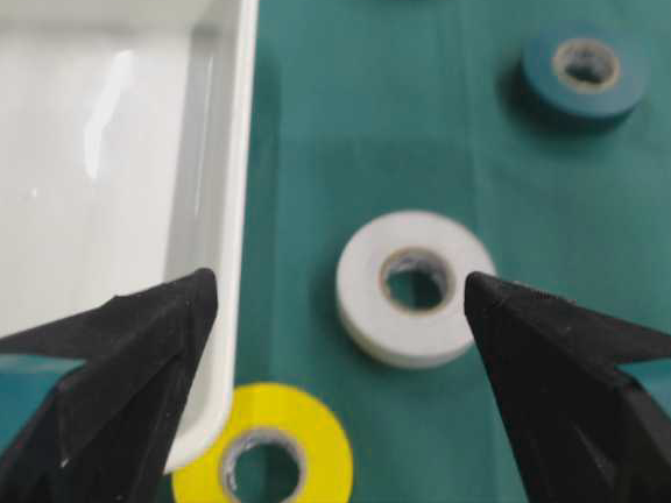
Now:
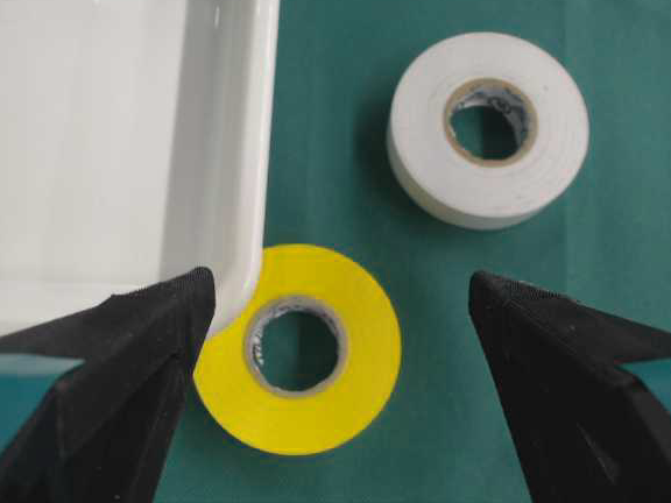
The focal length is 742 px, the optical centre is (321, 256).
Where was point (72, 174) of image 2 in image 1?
hidden
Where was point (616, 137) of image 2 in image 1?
hidden
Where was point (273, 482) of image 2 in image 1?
out of view
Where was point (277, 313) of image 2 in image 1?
[248, 445]
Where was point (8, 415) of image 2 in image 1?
on the gripper
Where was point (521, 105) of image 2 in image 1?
[442, 266]
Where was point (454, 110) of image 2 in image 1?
[389, 273]
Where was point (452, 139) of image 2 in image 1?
[388, 295]
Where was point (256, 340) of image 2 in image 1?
[230, 469]
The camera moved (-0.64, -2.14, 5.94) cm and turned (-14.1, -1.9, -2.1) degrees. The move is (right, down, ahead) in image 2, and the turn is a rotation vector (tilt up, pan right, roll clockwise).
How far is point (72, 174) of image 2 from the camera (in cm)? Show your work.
In image 1: hidden, so can't triangulate
Depth by eye ≈ 28.8 cm
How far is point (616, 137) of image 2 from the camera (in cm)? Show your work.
In image 1: hidden, so can't triangulate
Depth by eye ≈ 30.4 cm
